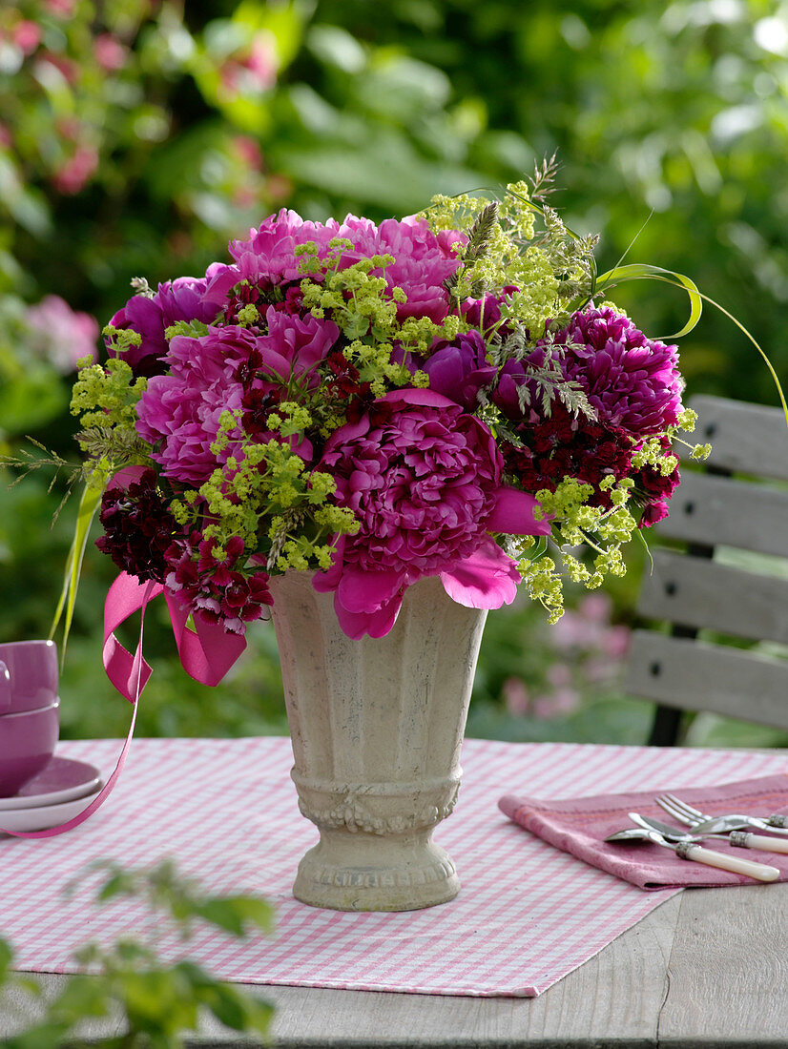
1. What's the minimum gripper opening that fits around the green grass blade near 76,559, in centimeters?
1 centimetre
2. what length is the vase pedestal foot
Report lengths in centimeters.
11 centimetres
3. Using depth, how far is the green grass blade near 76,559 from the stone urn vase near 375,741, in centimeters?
27 centimetres
